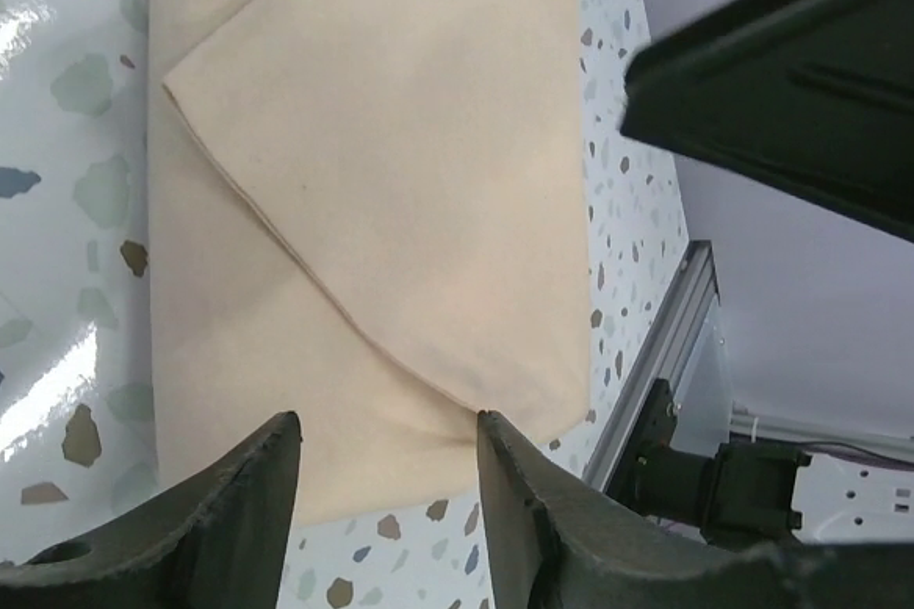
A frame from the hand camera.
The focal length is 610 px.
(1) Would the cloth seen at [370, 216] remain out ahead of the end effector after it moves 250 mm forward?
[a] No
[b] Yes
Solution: a
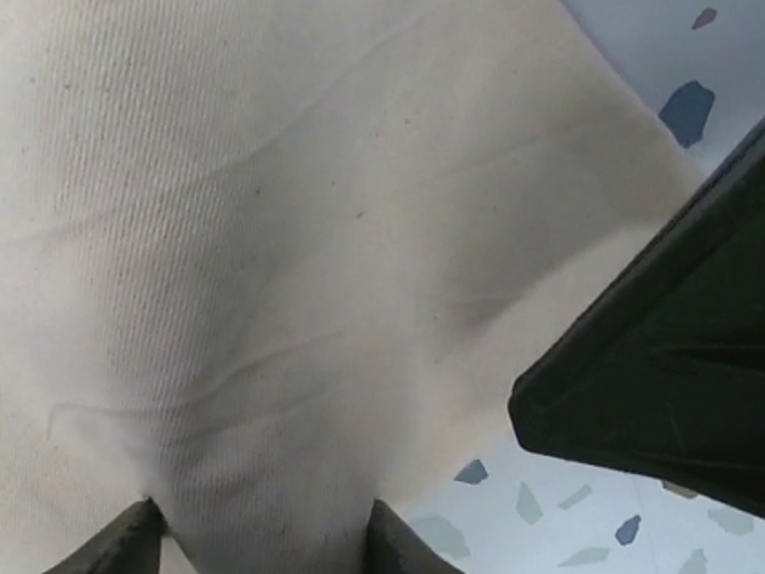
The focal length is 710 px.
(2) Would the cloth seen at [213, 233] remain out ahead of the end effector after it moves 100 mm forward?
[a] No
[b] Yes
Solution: a
